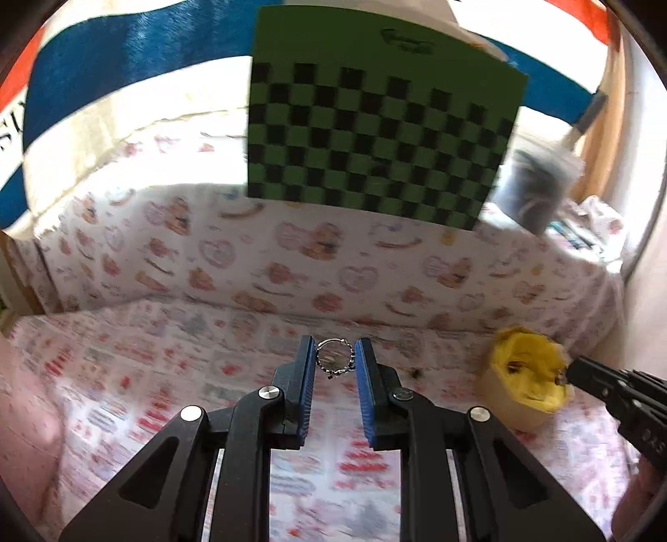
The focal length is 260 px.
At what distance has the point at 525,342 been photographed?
0.788 feet

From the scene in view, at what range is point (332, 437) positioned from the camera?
0.176 meters

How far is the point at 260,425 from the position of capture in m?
0.063

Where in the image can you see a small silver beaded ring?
(332, 362)

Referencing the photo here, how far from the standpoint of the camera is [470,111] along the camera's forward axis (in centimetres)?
11.6

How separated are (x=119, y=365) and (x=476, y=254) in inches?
14.66

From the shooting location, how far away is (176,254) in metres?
0.220

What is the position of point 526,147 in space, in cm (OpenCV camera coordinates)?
(19.7, -13.2, 17.7)

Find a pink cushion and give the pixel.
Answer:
(21, 417)

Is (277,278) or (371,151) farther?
(277,278)

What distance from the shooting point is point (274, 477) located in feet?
0.464

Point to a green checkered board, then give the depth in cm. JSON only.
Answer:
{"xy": [375, 138], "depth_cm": 13.5}

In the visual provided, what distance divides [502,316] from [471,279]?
0.318 ft

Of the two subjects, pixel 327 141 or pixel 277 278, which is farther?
pixel 277 278

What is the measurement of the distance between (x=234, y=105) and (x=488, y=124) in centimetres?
17.0

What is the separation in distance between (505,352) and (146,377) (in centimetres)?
37.7

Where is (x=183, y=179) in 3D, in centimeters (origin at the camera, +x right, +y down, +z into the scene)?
(-12.7, -8.5, 18.1)

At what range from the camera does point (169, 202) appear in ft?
0.609

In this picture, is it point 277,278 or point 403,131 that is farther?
point 277,278

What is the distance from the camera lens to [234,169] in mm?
199
